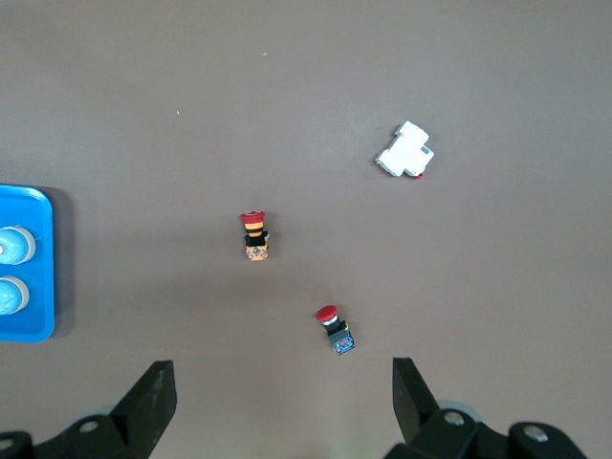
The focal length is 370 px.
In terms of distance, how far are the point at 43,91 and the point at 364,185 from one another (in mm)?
541

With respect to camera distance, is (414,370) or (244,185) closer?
(414,370)

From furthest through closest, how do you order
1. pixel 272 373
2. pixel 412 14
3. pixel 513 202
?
pixel 272 373, pixel 513 202, pixel 412 14

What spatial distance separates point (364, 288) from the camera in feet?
2.099

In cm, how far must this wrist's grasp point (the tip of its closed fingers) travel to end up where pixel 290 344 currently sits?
51.3

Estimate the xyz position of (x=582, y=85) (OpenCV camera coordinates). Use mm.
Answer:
(439, -233, 586)

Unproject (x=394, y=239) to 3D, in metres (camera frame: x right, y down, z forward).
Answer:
(0.146, 0.014, 0.626)

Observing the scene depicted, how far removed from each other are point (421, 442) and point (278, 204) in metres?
0.538

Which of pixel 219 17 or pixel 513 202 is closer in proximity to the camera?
pixel 219 17

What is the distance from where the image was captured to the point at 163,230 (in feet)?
2.050

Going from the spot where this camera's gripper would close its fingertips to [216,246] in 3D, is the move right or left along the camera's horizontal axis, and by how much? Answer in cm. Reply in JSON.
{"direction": "left", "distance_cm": 14.4}

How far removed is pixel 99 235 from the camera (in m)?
0.627

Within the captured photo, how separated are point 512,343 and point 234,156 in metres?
0.585

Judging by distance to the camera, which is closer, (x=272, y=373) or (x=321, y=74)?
(x=321, y=74)

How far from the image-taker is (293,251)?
63.0 centimetres

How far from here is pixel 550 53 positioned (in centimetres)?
57.9

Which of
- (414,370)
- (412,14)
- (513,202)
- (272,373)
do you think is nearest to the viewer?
(414,370)

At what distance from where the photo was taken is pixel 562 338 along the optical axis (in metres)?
0.654

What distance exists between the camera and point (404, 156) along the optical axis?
0.571 meters

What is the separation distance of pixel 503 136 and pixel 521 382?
44.2cm

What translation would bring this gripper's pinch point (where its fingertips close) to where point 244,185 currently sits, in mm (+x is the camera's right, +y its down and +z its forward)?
(-95, -136, 449)

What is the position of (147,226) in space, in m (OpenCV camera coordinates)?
(-0.271, -0.008, 0.624)

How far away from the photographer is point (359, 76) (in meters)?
0.586

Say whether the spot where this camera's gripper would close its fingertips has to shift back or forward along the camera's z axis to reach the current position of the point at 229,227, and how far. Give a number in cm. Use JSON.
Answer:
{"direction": "forward", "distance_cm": 46.0}

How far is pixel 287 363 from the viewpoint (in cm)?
66.2

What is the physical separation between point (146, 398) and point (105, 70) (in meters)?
0.619

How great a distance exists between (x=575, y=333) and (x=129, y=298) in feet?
2.593
